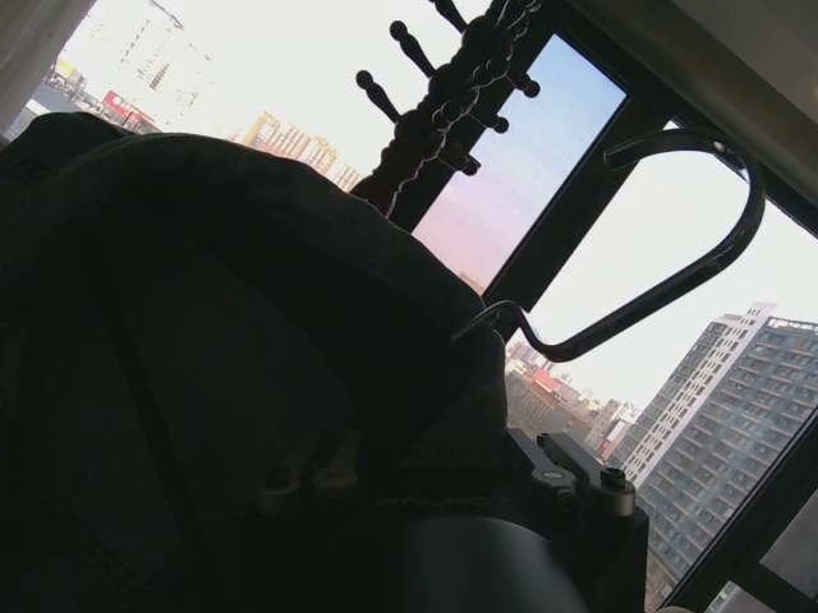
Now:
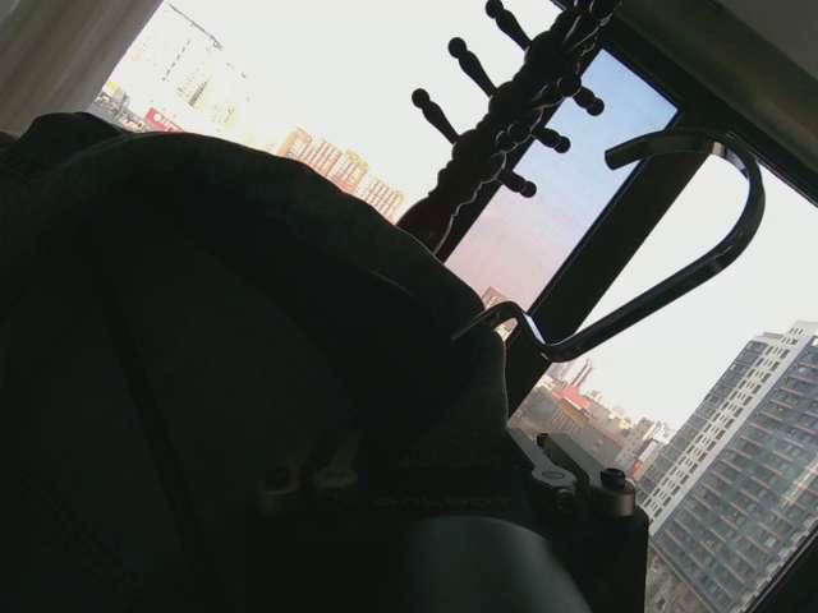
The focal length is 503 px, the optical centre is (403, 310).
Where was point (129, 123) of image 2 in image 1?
[86, 106]
